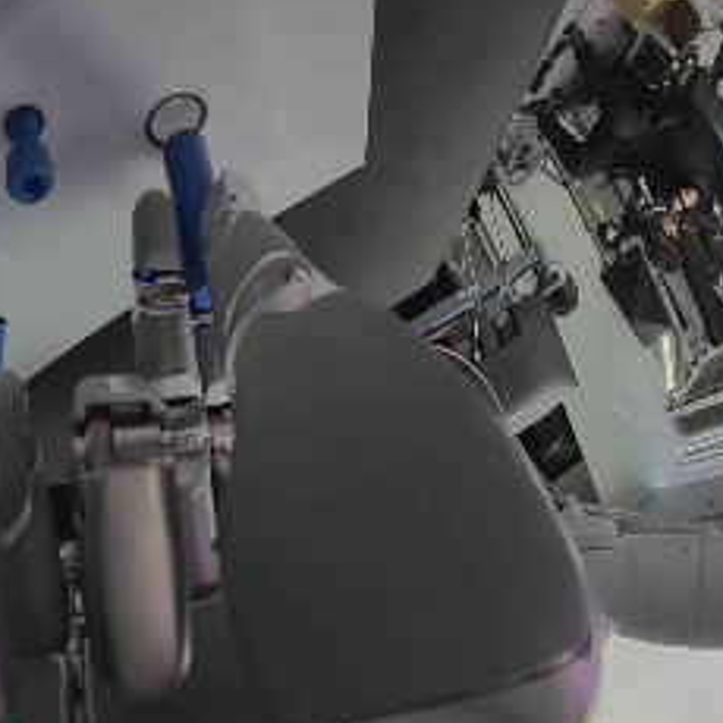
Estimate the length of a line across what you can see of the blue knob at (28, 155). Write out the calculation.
Real span: about 2.4 cm
Edges: (26, 105), (31, 205)
Span in pixels = sqrt((31 - 26)^2 + (205 - 105)^2) = 100 px
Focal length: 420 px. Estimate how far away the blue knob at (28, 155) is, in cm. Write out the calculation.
Distance from the camera = focal length * real span / span in pixels = 420 * 2.4 / 100 = 10.1 cm
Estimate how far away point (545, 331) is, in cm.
135.2
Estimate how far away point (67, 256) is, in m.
0.167
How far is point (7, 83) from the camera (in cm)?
9.1
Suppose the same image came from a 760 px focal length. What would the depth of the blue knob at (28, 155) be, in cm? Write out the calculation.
Distance from the camera = focal length * real span / span in pixels = 760 * 2.4 / 100 = 18.2 cm
